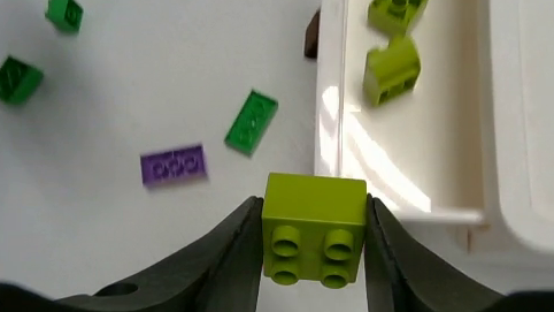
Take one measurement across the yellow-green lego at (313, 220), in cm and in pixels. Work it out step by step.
Real span ≈ 3.5 cm
Edge pixels: (308, 278), (317, 177)
Apparent span = sqrt((317 - 308)^2 + (278 - 177)^2) = 101 px
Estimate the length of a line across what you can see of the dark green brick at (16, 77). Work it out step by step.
Real span ≈ 4.4 cm
Edge pixels: (4, 102), (23, 64)
Apparent span = sqrt((23 - 4)^2 + (102 - 64)^2) = 42 px
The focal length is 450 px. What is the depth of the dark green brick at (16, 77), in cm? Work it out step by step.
Depth = focal length * real span / apparent span = 450 * 4.4 / 42 = 47.1 cm
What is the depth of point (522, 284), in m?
0.45
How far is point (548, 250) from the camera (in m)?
0.21
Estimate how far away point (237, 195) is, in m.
0.46
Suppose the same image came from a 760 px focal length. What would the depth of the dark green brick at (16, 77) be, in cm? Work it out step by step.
Depth = focal length * real span / apparent span = 760 * 4.4 / 42 = 79.6 cm
